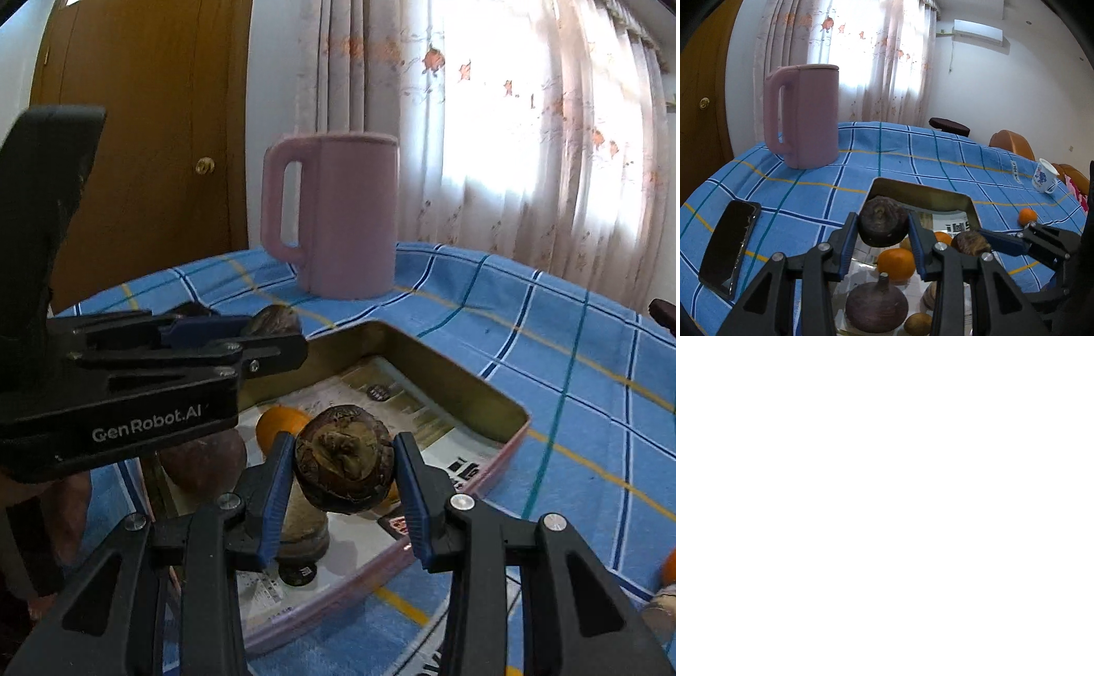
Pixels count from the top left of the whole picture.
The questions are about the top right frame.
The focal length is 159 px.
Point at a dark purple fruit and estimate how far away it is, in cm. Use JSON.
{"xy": [882, 224], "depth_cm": 10.7}
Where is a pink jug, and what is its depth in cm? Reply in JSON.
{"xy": [804, 117], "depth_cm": 25.6}
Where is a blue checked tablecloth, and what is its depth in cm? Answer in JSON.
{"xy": [809, 196], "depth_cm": 23.3}
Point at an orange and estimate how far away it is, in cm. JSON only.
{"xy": [897, 263], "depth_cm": 12.7}
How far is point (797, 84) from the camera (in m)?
0.217
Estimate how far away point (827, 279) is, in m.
0.063
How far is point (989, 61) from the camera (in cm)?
151.4
